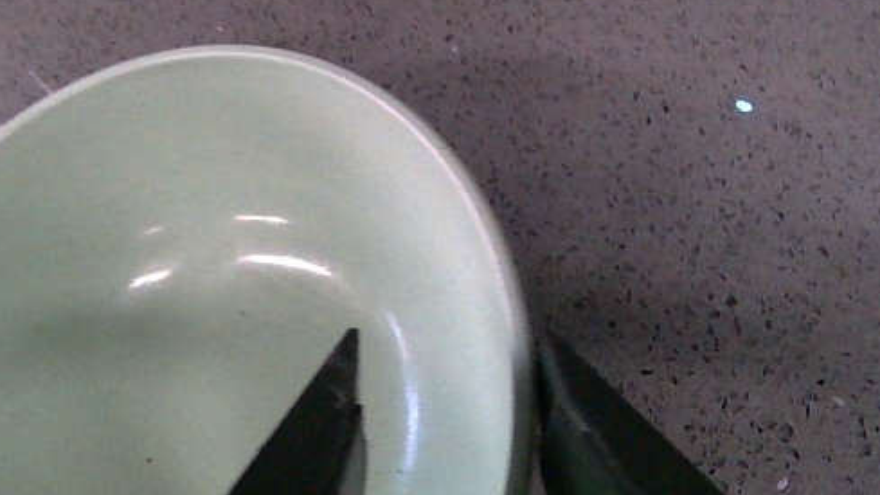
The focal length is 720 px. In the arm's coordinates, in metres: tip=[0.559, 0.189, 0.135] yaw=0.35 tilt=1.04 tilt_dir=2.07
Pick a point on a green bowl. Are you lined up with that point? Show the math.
Green bowl: pixel (161, 360)
Where the gripper would land, going straight down: (485, 438)
Offset right in the image ~ -0.072 m
Offset up in the image ~ 0.016 m
Image right, in the arm's axes = (cos(yaw), sin(yaw)) = (cos(0.35), sin(0.35)) = (0.939, 0.343)
Image up, in the arm's axes = (-sin(yaw), cos(yaw)) = (-0.343, 0.939)
Move = offset right * image right + offset up * image up = -0.072 * (0.939, 0.343) + 0.016 * (-0.343, 0.939) = (-0.073, -0.010) m
Target = tip + move = (0.559, 0.189) + (-0.073, -0.010) = (0.486, 0.179) m
Length of the move = sqrt((-0.073)**2 + (-0.010)**2) = 0.074 m
Lined up (within 0.02 m)? 0.074 >= 0.02, so no
